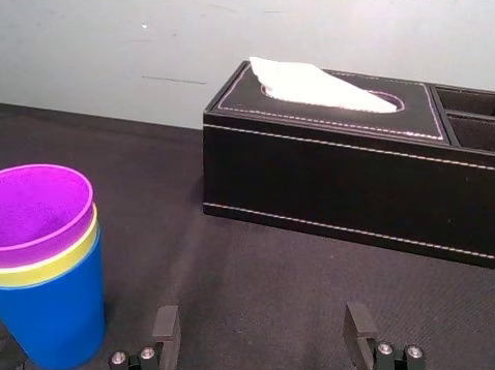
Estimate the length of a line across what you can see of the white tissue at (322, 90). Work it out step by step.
True size ≈ 2.7 cm
Endpoints: (320, 105), (325, 72)
Apparent size = √((325 - 320)² + (105 - 72)²) = 33 px
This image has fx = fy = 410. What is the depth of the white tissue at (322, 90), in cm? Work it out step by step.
Depth = focal length × true size / apparent size = 410 × 2.7 / 33 = 33.5 cm
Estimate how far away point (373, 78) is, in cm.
36.8
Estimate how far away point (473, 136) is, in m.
0.319
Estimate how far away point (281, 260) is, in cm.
30.9
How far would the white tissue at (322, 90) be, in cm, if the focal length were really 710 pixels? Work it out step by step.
Depth = focal length × true size / apparent size = 710 × 2.7 / 33 = 58.1 cm
